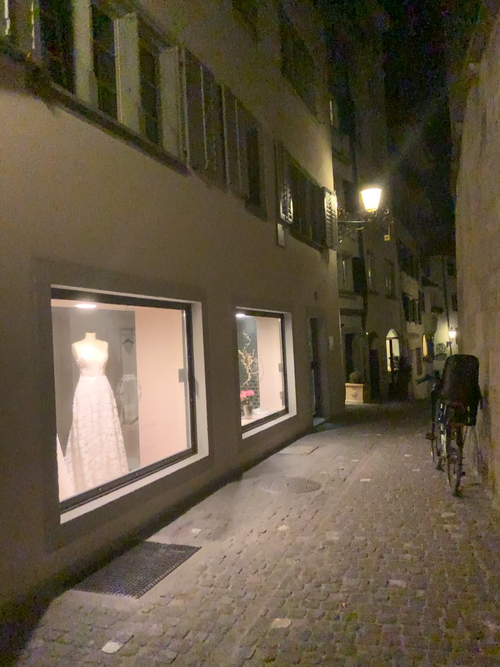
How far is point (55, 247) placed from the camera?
3963 millimetres

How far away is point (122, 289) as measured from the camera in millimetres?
4738

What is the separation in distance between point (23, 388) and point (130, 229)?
1.88m

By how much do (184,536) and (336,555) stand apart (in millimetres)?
1252

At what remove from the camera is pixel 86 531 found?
4125 millimetres

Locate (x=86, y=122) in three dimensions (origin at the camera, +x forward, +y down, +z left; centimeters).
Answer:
(440, -162, 129)

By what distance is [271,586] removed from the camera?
11.4ft

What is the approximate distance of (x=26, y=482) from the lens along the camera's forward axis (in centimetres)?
357

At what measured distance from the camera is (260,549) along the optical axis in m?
4.07

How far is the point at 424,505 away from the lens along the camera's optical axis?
487 centimetres

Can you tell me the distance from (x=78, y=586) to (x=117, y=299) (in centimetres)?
223

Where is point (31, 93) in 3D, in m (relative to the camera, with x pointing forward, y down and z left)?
(3.83, -1.61, 1.51)

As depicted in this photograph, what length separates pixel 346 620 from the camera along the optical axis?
118 inches

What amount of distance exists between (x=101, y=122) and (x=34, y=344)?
2048 mm

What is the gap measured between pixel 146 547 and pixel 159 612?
106 centimetres

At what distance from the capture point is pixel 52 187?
13.0 feet

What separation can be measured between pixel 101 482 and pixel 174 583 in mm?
1308

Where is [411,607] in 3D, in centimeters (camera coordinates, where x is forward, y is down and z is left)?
(307, 156, -90)
